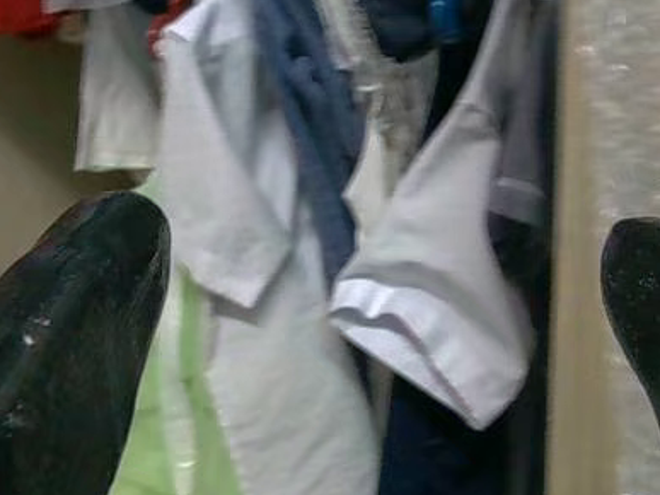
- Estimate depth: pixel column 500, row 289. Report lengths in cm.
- roughly 43.2 centimeters
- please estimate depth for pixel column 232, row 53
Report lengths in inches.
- roughly 19.9 inches
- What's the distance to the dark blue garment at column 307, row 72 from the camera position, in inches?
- roughly 19.6 inches
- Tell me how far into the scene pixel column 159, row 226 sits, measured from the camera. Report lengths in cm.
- roughly 10.0 centimeters
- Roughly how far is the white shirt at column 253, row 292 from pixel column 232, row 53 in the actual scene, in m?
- roughly 0.179 meters
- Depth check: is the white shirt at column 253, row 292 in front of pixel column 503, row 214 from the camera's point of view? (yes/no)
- no
